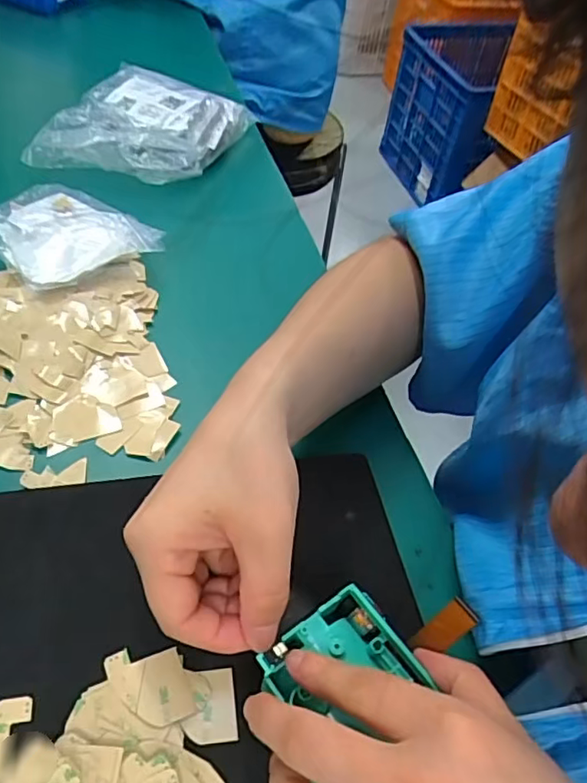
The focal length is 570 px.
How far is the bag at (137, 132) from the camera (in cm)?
53.4
